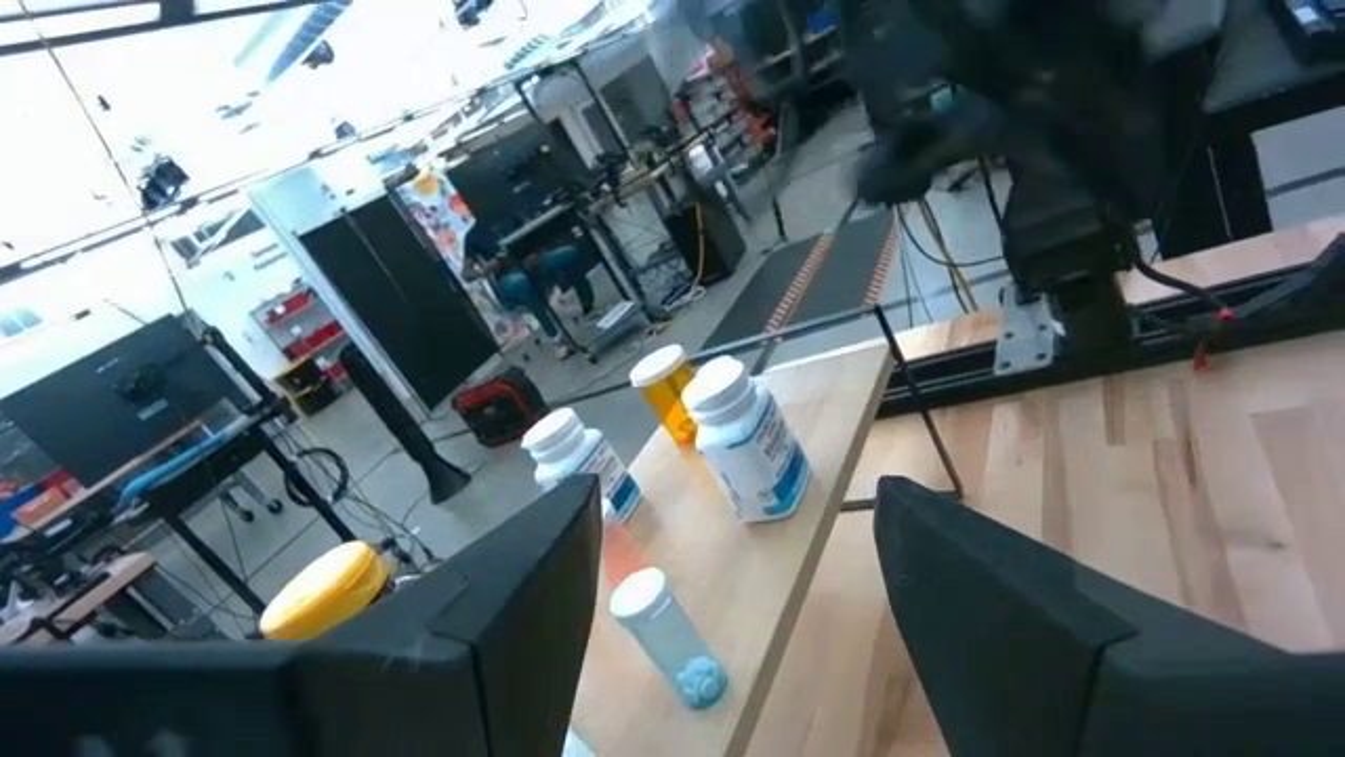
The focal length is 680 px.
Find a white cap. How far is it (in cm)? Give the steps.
Location: (656, 366)
Edges: (630, 382), (684, 349)
Apparent size = √((684 − 630)² + (382 − 349)²) = 63 px
Physical size ≈ 4.6 cm
Depth = focal length × physical size / apparent size = 680 × 4.6 / 63 = 49.7 cm
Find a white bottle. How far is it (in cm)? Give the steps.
Location: (749, 448)
Edges: (702, 369), (790, 515)
Apparent size = √((790 − 702)² + (515 − 369)²) = 170 px
Physical size ≈ 9.4 cm
Depth = focal length × physical size / apparent size = 680 × 9.4 / 170 = 37.6 cm
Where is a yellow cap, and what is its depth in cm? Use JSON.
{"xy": [339, 585], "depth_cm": 25.1}
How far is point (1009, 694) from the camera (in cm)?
7.1
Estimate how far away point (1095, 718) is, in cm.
5.9
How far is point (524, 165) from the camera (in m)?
4.119
